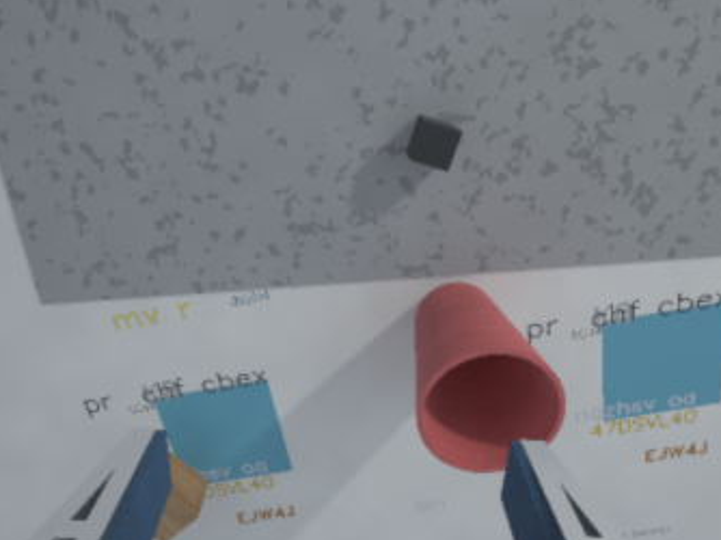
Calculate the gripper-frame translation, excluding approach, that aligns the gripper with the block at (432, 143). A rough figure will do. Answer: right by 5 cm, up by 1 cm
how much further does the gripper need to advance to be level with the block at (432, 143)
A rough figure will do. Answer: ~25 cm
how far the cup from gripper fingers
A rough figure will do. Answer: ~28 cm
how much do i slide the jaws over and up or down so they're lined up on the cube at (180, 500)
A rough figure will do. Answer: left by 11 cm, down by 22 cm
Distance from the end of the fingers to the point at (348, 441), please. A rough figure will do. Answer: ~34 cm
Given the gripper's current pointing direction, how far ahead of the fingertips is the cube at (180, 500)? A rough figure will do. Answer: ~24 cm
